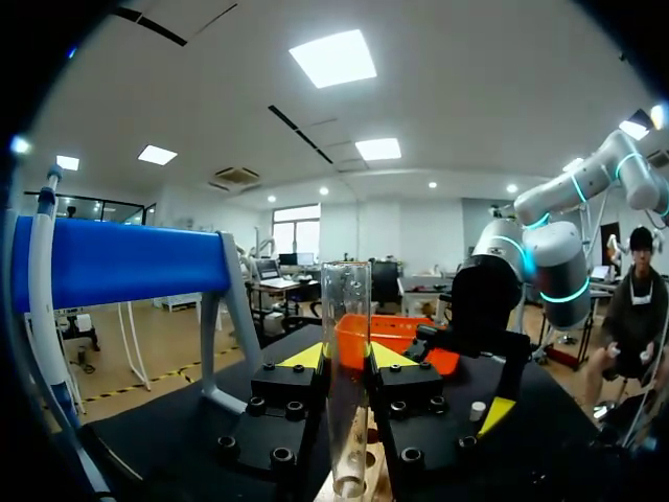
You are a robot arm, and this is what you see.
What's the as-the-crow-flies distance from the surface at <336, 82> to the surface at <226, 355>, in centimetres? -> ~286.5 centimetres
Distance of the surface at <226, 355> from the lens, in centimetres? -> ~192.8 centimetres
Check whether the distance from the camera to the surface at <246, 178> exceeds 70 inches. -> yes
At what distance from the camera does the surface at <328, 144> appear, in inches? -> ~113.4 inches
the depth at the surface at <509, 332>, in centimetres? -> ~16.9 centimetres
